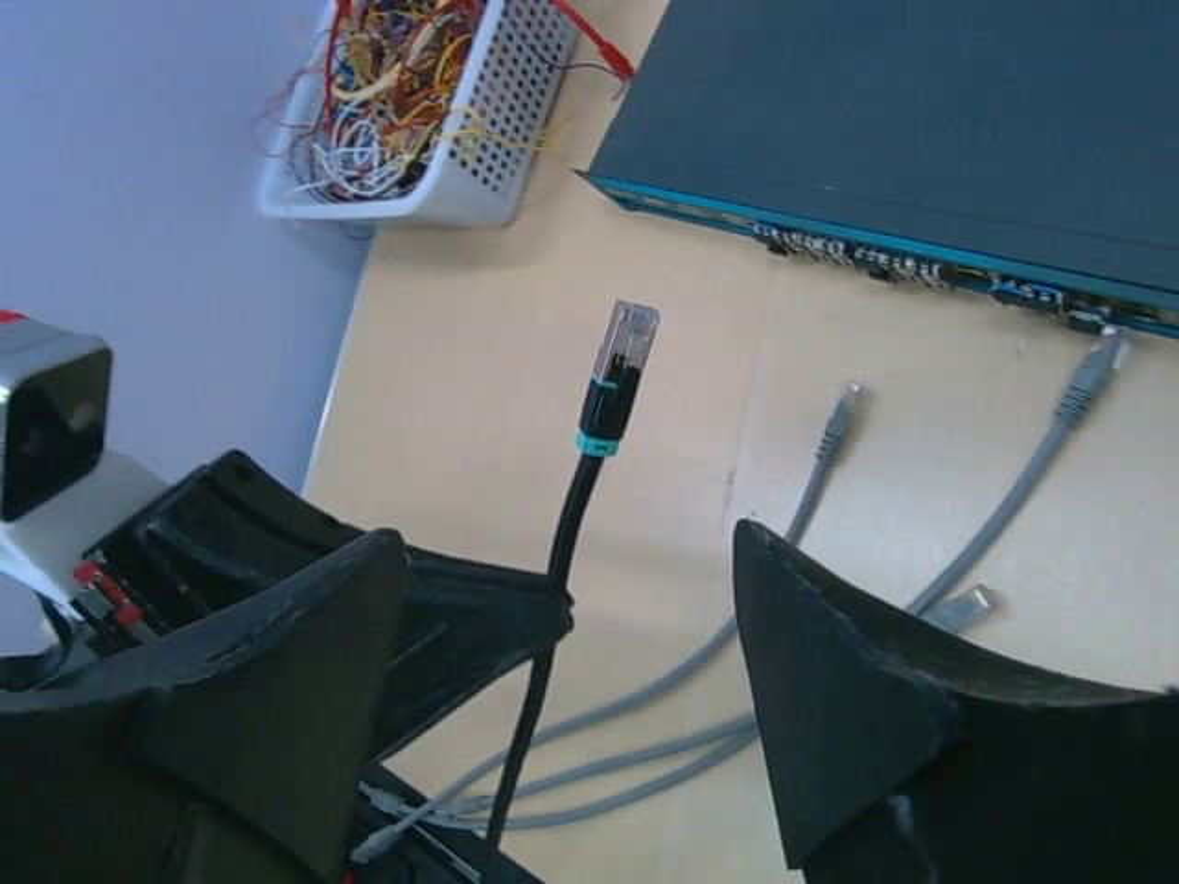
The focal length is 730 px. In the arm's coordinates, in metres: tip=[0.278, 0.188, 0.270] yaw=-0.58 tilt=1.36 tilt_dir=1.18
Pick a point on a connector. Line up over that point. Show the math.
Connector: pixel (632, 326)
Where the gripper would land: (951, 657)
Error right in the image ≈ -0.002 m
Error up in the image ≈ 0.067 m
Image right, in the arm's axes = (cos(yaw), sin(yaw)) = (cos(-0.58), sin(-0.58)) = (0.836, -0.548)
Image up, in the arm's axes = (-sin(yaw), cos(yaw)) = (0.548, 0.836)
Move = error right · image right + error up · image up = -0.002 · (0.836, -0.548) + 0.067 · (0.548, 0.836) = (0.035, 0.057) m
Goal = tip + move = (0.278, 0.188) + (0.035, 0.057) = (0.313, 0.245) m
Length of the move = √(0.035² + 0.057²) = 0.067 m
Already lined up (within 0.02 m)? 0.067 ≥ 0.02, so no
